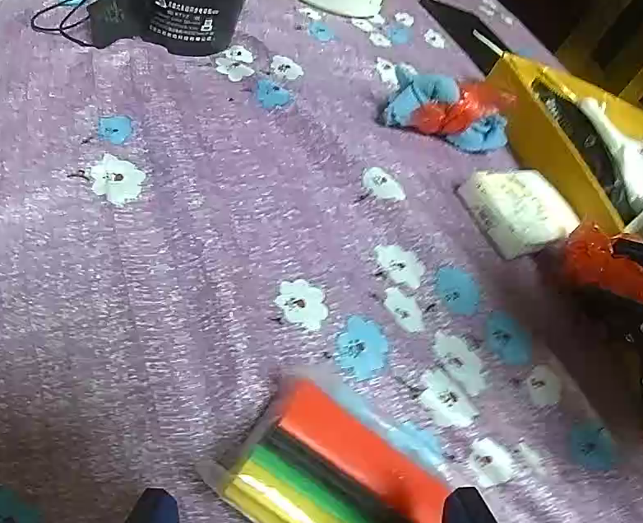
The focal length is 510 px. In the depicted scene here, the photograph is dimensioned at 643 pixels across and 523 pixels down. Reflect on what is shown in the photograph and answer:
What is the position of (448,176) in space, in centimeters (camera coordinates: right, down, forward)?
(6.9, -4.8, 27.3)

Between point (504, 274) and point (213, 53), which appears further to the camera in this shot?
point (213, 53)

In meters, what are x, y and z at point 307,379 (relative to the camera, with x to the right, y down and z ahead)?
(-0.005, 0.039, 0.165)

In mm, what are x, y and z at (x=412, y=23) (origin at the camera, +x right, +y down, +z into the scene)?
(79, -215, 413)

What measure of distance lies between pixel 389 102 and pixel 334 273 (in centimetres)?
12.8

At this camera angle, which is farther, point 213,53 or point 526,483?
point 213,53

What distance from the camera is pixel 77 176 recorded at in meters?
0.183

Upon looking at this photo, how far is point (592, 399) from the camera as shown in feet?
0.697

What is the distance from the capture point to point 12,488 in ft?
0.359

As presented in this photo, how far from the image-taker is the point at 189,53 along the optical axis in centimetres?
26.4

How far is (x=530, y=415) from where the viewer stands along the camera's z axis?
0.191 m

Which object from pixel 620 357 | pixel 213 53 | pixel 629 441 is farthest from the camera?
pixel 213 53

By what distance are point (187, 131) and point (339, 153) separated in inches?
2.87

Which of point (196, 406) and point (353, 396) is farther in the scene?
point (353, 396)

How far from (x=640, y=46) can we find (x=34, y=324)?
2.320 m

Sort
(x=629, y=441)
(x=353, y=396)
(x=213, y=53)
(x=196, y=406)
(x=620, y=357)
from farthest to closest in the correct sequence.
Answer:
(x=213, y=53) → (x=620, y=357) → (x=629, y=441) → (x=353, y=396) → (x=196, y=406)

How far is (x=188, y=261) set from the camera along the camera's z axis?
0.177 meters

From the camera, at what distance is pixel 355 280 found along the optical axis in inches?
7.84

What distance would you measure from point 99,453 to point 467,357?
142 mm

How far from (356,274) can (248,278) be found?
0.045 metres

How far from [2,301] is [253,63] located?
192 mm

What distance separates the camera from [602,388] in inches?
8.66

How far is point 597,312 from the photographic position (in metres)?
0.210
